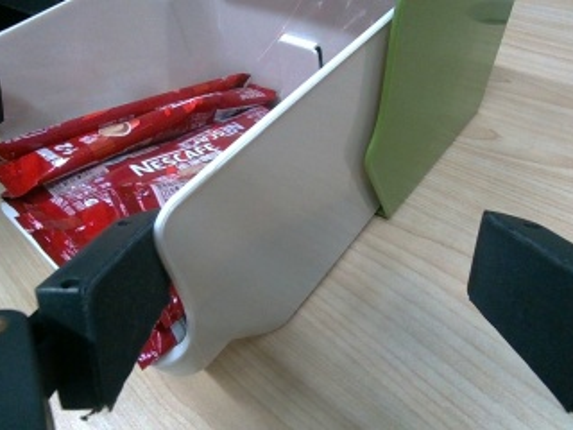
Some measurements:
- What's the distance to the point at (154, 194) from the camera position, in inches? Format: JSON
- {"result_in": 6.2}
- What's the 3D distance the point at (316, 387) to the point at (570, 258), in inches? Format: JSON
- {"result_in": 4.7}
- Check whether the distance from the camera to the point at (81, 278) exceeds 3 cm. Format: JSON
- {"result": true}
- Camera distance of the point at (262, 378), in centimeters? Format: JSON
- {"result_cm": 16.8}
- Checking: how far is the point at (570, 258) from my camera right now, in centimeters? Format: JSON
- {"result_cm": 7.2}
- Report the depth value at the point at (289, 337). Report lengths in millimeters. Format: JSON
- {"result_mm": 179}
